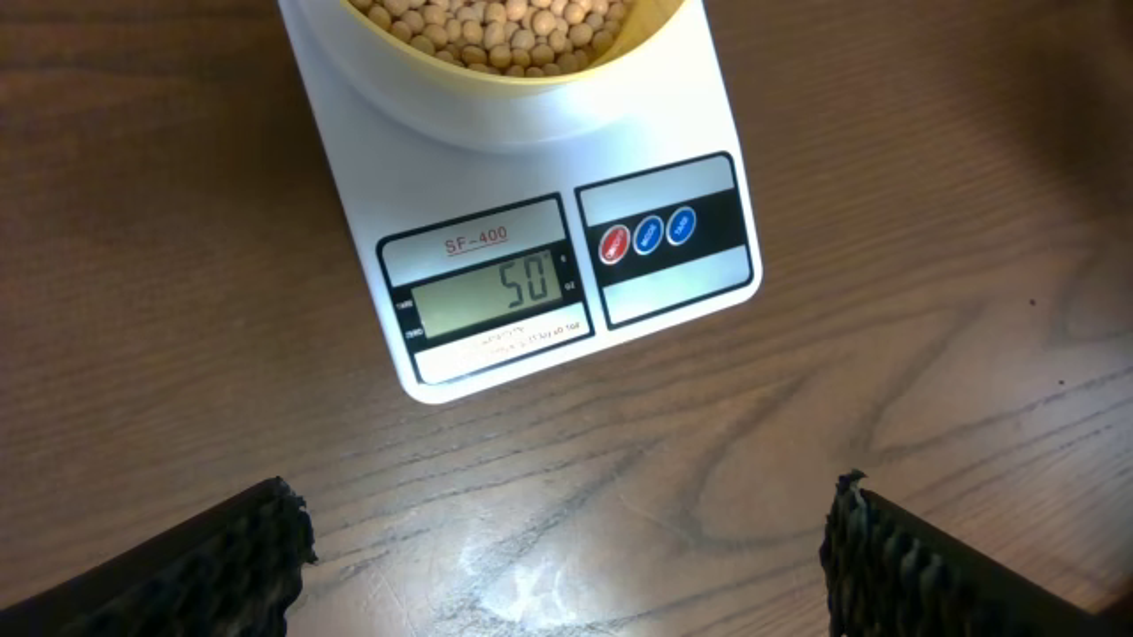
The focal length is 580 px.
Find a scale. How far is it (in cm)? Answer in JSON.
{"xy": [553, 241], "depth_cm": 21.1}
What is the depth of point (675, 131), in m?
0.221
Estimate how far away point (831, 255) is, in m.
0.268
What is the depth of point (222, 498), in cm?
20.1
